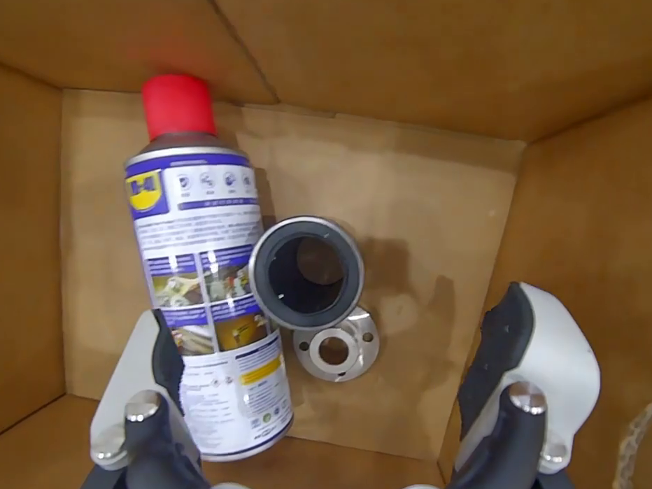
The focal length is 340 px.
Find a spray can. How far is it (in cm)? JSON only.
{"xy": [205, 271], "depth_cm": 15.6}
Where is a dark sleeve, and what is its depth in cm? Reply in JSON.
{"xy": [309, 274], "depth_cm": 21.5}
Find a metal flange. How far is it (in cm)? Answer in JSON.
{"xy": [336, 348], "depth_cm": 21.5}
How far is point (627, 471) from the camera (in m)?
0.092
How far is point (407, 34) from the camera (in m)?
0.102
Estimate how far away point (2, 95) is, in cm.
16.4
